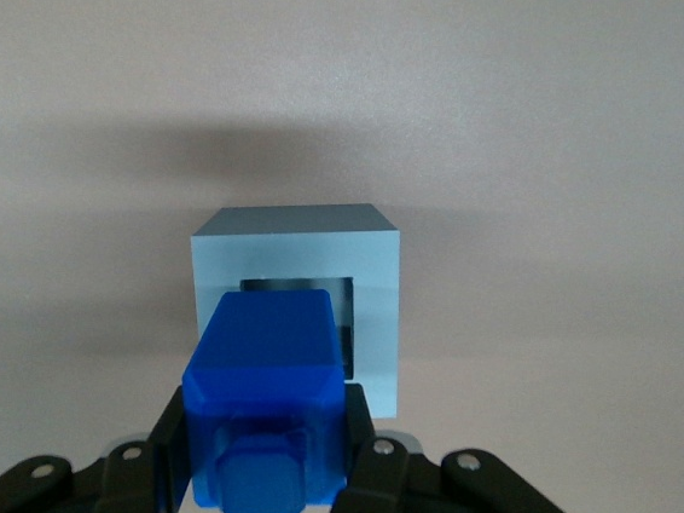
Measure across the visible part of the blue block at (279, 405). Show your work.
Real size ≈ 4.4 cm
Edge pixels: (185, 408), (344, 404)
Apparent size = sqrt((344 - 185)^2 + (408 - 404)^2) = 159 px
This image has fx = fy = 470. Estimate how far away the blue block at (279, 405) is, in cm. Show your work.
Depth = focal length * real size / apparent size = 470 * 4.4 / 159 = 13.0 cm
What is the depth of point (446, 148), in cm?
27.2
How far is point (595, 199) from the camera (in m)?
0.279
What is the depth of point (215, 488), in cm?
12.8
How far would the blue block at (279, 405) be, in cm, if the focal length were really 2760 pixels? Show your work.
Depth = focal length * real size / apparent size = 2760 * 4.4 / 159 = 76.4 cm
